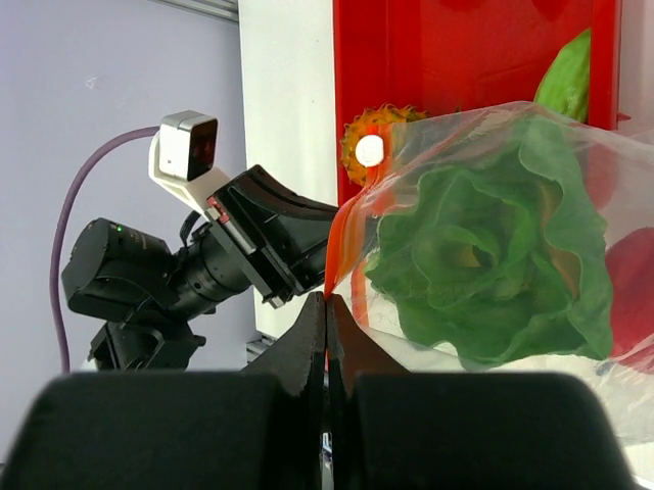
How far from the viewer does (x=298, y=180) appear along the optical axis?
0.698 metres

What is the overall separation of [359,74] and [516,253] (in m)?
0.381

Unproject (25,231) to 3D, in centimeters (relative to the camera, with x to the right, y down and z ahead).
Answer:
(-50.8, -3.0, 65.6)

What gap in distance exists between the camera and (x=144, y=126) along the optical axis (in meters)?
0.764

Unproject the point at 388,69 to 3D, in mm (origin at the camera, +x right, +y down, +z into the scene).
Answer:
(74, -231, 512)

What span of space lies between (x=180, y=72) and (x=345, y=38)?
469 millimetres

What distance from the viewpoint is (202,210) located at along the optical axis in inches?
11.36

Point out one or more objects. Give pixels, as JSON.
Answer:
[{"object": "white slider", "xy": [368, 151]}]

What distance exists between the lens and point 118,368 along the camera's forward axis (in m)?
0.342

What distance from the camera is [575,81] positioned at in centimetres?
30.5

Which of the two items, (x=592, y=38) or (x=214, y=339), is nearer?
(x=592, y=38)

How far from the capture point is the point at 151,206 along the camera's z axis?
2.558 ft

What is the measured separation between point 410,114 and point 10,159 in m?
0.644

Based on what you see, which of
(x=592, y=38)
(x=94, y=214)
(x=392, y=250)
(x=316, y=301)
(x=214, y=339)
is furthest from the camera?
(x=214, y=339)

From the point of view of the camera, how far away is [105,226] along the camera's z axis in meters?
0.286

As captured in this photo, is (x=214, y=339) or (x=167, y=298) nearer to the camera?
(x=167, y=298)

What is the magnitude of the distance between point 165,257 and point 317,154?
1.253 ft

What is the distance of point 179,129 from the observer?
0.886ft
